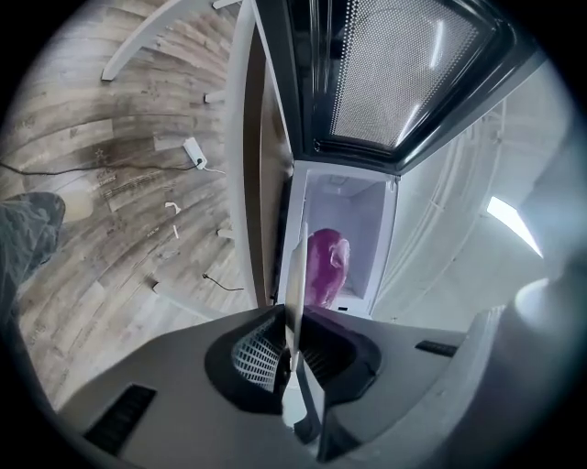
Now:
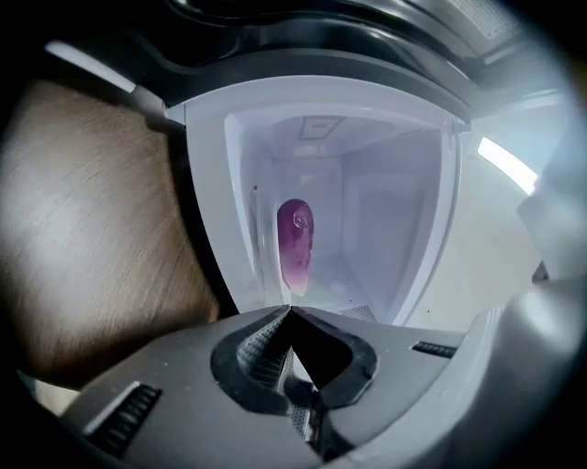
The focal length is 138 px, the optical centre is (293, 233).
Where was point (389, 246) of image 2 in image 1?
[365, 242]
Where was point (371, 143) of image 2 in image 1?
[363, 190]
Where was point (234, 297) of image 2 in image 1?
[286, 234]
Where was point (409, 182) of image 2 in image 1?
[374, 206]
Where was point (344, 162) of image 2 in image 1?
[352, 201]
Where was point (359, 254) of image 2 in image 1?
[352, 257]
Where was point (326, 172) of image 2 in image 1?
[340, 206]
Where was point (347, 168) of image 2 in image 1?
[353, 204]
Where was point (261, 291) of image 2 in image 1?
[298, 235]
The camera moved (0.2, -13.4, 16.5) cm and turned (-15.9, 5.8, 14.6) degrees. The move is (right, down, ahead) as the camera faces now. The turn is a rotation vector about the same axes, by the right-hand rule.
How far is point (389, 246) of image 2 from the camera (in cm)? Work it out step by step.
Match in image 1: (365, 242)
Lens distortion: too large to triangulate
Estimated depth ≈ 18.0 cm
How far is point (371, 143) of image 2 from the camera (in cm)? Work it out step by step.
Match in image 1: (363, 190)
Lens distortion: too large to triangulate
Estimated depth ≈ 16.6 cm
